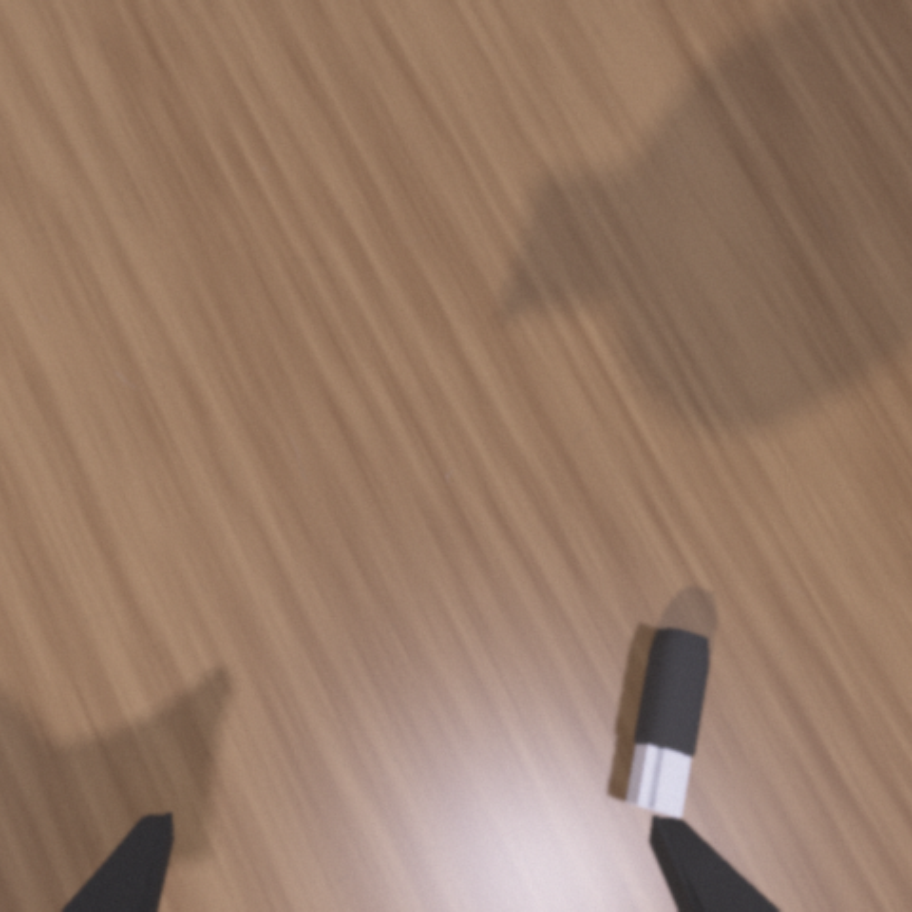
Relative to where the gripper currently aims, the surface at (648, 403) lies 8.0 centimeters to the right and 0.8 centimeters up.
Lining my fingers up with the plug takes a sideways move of 7.4 centimeters to the right.
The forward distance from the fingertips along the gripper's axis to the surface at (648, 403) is 16.7 centimeters.
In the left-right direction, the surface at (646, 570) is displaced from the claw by 7.5 centimeters to the right.
